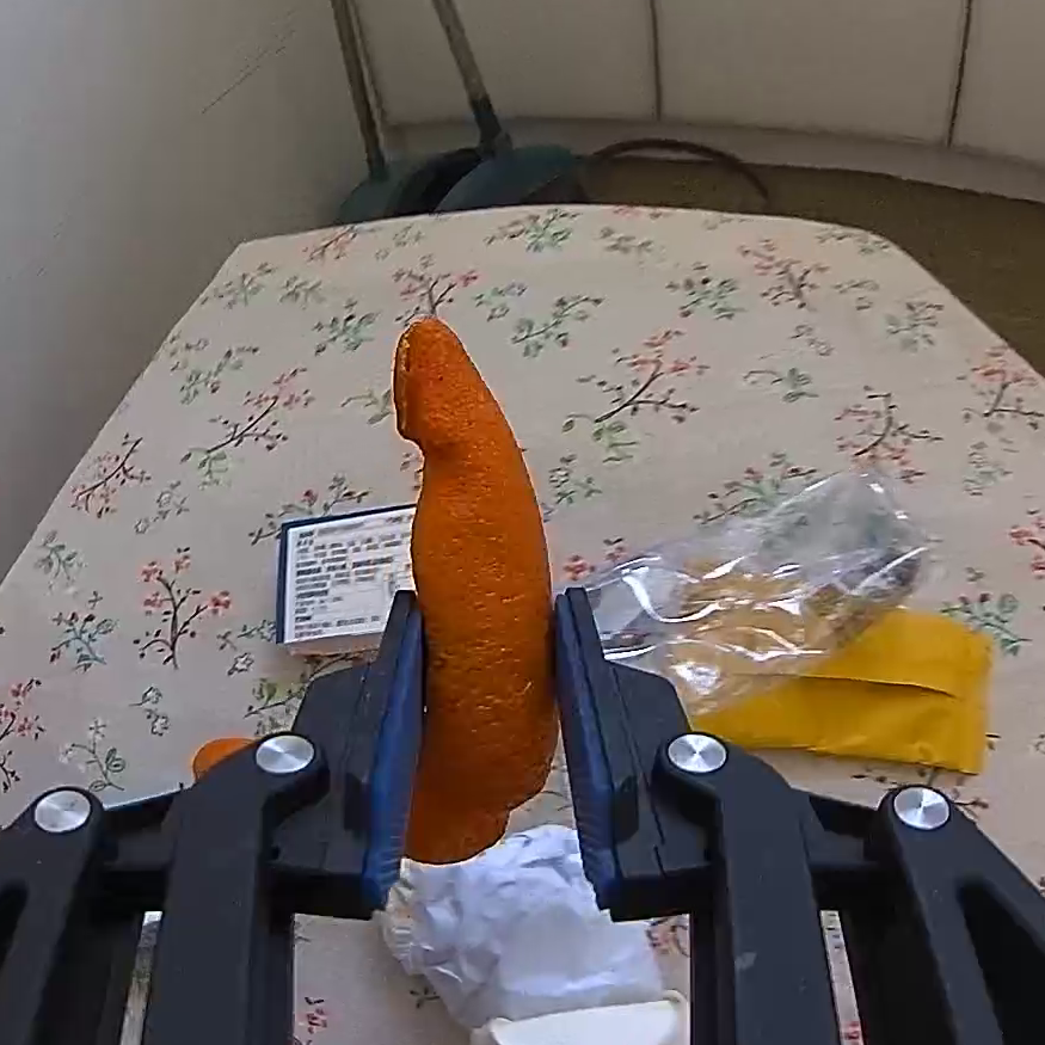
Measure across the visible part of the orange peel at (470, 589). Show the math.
Actual span ≈ 2.1 cm
Edges: (415, 591), (551, 588)
Span in pixels = √((551 − 415)² + (591 − 588)²) = 136 px
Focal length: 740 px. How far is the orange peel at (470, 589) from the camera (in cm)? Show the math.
Distance from the camera = focal length × actual span / span in pixels = 740 × 2.1 / 136 = 11.4 cm
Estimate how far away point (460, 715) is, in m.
0.10
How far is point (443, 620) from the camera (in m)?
0.11
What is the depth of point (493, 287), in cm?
40.3
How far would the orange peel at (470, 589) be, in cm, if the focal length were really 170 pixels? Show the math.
Distance from the camera = focal length × actual span / span in pixels = 170 × 2.1 / 136 = 2.6 cm
